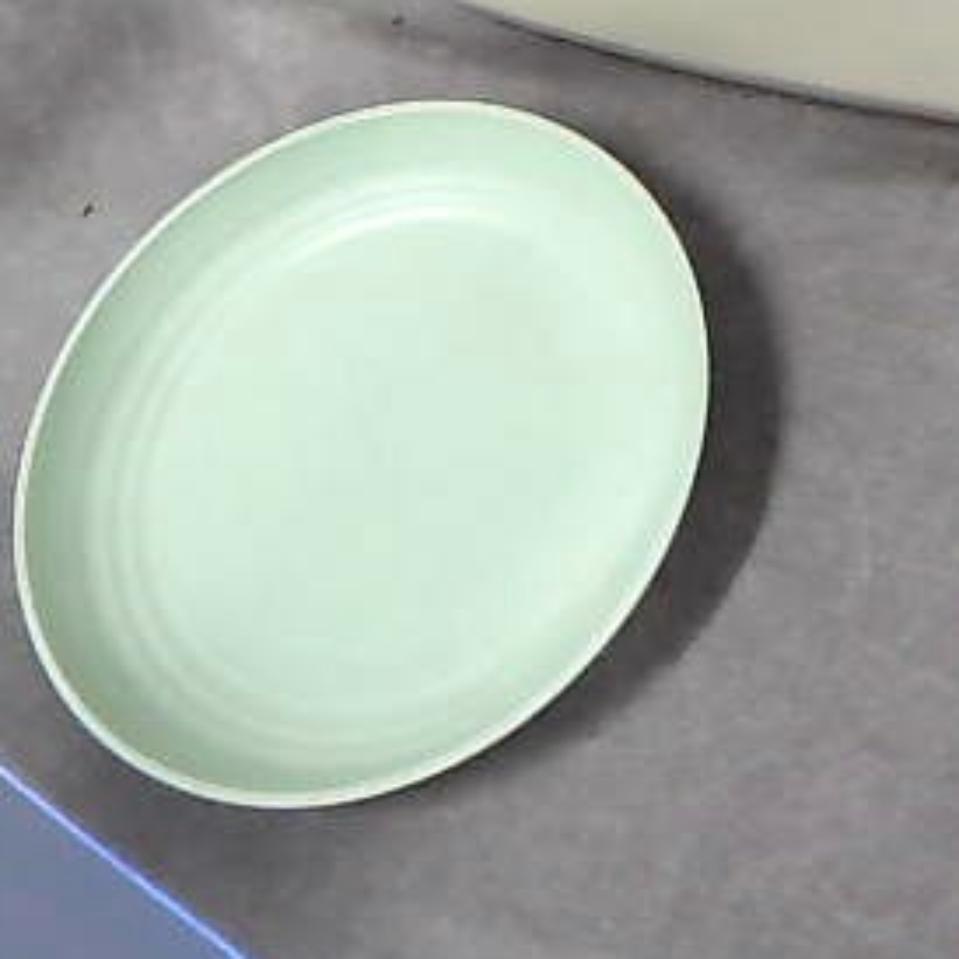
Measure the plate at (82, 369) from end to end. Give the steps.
Real size: about 19.6 cm
Endpoints: (87, 731), (639, 179)
Size in the image = sqrt((639 - 87)^2 + (731 - 179)^2) = 781 px
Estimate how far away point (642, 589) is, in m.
0.350
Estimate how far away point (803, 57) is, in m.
0.393
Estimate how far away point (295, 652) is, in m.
0.401
